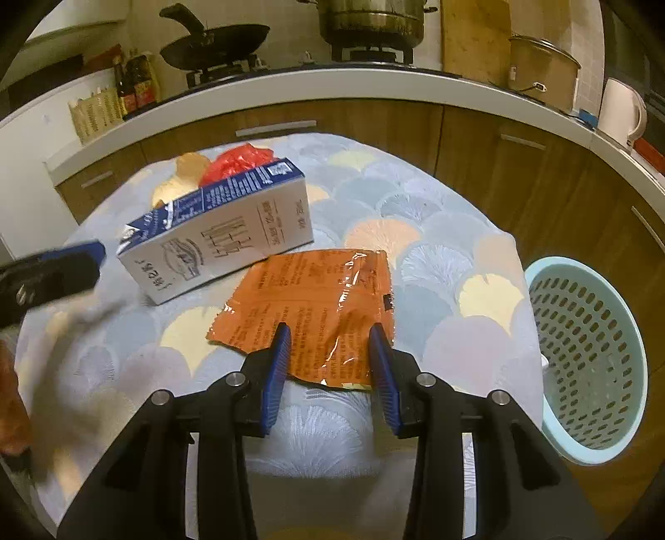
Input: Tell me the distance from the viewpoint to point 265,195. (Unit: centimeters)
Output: Close to 14.4 centimeters.
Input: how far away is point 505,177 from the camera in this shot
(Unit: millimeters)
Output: 445 millimeters or so.
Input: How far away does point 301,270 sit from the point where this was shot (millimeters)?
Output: Depth: 157 millimeters.
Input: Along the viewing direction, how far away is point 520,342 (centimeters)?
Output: Approximately 12.4 centimeters.
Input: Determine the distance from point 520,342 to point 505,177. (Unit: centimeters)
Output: ~48.7 centimeters
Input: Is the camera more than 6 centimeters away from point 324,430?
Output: Yes.
